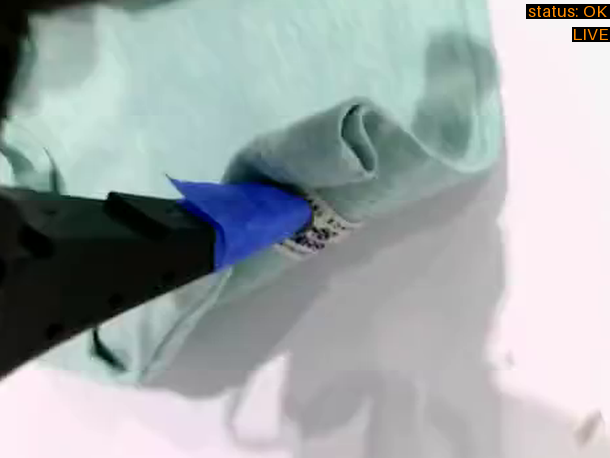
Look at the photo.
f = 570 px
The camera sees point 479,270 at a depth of 12.3 cm.
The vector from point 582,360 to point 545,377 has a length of 0.9 cm.
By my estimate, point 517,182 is 11.6 cm from the camera.
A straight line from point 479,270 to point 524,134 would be 3.4 cm long.
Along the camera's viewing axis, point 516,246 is 11.7 cm out.
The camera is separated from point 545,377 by 11.6 cm.
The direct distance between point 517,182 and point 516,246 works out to 1.5 cm.
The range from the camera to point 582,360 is 11.1 cm.
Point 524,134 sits 11.4 cm from the camera.
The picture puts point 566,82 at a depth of 10.8 cm.
